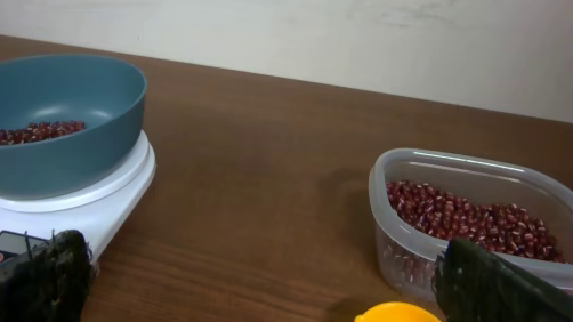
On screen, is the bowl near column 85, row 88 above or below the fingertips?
above
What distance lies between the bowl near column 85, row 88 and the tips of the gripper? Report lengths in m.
0.357m
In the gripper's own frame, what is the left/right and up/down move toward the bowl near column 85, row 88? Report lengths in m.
0.195m left, then 0.063m down
